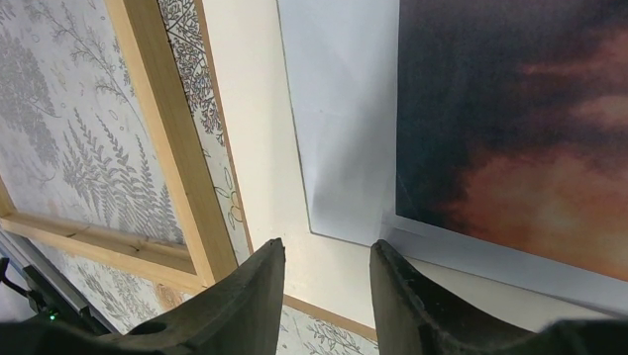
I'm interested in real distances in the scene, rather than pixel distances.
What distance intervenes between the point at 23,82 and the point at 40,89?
2.9 centimetres

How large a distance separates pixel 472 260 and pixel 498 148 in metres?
0.036

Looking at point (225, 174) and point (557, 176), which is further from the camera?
point (225, 174)

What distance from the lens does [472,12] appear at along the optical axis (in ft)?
0.340

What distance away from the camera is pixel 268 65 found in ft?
0.504

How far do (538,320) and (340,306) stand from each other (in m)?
0.078

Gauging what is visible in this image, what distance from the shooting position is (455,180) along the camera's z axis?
0.121 meters

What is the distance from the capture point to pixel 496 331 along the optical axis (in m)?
0.068

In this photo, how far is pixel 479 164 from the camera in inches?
4.54

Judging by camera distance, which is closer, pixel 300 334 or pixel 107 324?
pixel 300 334

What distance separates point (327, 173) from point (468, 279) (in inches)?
2.31

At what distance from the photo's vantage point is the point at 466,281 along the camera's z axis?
13.1 centimetres

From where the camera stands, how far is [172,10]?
0.181 meters

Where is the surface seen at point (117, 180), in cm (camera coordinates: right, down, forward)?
(-12.6, 0.2, 27.8)

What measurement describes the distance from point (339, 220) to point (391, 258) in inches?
1.66

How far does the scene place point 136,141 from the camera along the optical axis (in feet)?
0.797

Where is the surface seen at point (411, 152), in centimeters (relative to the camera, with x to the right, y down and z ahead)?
(2.9, -0.7, 12.8)

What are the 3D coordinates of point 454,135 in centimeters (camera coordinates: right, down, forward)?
(3.9, -1.1, 11.7)

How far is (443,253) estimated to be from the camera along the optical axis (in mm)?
133

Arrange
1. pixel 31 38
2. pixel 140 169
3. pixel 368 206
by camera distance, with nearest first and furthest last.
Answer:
1. pixel 368 206
2. pixel 140 169
3. pixel 31 38

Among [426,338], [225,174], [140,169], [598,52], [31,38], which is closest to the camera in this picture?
[426,338]

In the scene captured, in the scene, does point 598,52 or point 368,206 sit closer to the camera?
point 598,52

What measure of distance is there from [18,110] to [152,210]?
18.2 centimetres
